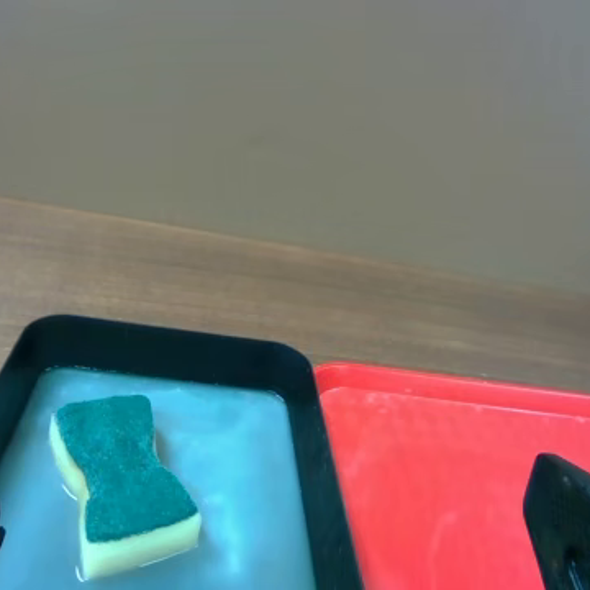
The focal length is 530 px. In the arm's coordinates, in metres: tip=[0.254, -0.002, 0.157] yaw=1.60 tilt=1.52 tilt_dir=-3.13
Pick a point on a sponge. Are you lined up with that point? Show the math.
Sponge: pixel (138, 510)
Spot straight below the gripper: below the image
Error right in the image ≈ -0.028 m
Error up in the image ≈ 0.100 m
Image right, in the arm's axes = (cos(yaw), sin(yaw)) = (cos(1.60), sin(1.60)) = (-0.029, 1.000)
Image up, in the arm's axes = (-sin(yaw), cos(yaw)) = (-1.000, -0.029)
Move = error right * image right + error up * image up = -0.028 * (-0.029, 1.000) + 0.100 * (-1.000, -0.029) = (-0.099, -0.031) m
Goal = tip + move = (0.254, -0.002) + (-0.099, -0.031) = (0.155, -0.033) m
Distance to move = sqrt((-0.099)^2 + (-0.031)^2) = 0.104 m
Lined up (within 0.02 m)? 0.104 >= 0.02, so no
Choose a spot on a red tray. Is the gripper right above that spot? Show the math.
Red tray: pixel (436, 435)
Spot straight below the gripper: below the image
Error right in the image ≈ 0.163 m
Error up in the image ≈ 0.215 m
Image right, in the arm's axes = (cos(yaw), sin(yaw)) = (cos(1.60), sin(1.60)) = (-0.029, 1.000)
Image up, in the arm's axes = (-sin(yaw), cos(yaw)) = (-1.000, -0.029)
Move = error right * image right + error up * image up = 0.163 * (-0.029, 1.000) + 0.215 * (-1.000, -0.029) = (-0.220, 0.157) m
Goal = tip + move = (0.254, -0.002) + (-0.220, 0.157) = (0.034, 0.155) m
Distance to move = sqrt((-0.220)^2 + 0.157^2) = 0.270 m
Lined up (within 0.02 m)? 0.270 >= 0.02, so no
